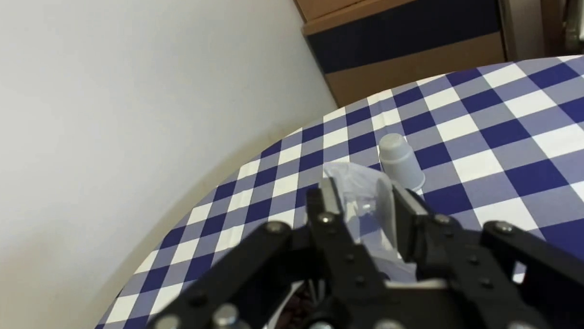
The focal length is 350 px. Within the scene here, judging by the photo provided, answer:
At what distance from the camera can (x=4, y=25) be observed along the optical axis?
0.482 m

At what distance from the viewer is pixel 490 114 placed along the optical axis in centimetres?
47.0

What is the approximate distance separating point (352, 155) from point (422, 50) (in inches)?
28.83

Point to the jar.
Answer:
(360,186)

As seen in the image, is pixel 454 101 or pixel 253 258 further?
pixel 454 101

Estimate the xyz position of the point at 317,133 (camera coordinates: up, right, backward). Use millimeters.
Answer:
(59, 49, -661)

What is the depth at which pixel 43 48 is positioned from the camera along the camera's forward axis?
0.520m

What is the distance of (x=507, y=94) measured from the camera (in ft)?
1.571

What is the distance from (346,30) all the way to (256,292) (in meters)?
1.217

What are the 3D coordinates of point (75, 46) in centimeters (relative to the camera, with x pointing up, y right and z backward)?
(18.9, -34.5, -56.2)

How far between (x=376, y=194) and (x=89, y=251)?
0.537 m

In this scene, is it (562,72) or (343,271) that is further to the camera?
(562,72)

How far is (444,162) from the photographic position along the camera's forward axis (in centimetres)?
44.8

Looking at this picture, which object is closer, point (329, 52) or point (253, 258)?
point (253, 258)

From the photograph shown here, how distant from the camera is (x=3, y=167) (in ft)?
1.520

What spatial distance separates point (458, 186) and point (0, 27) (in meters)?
0.631

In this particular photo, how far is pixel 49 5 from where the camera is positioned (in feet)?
1.758

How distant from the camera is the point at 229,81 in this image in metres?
0.888
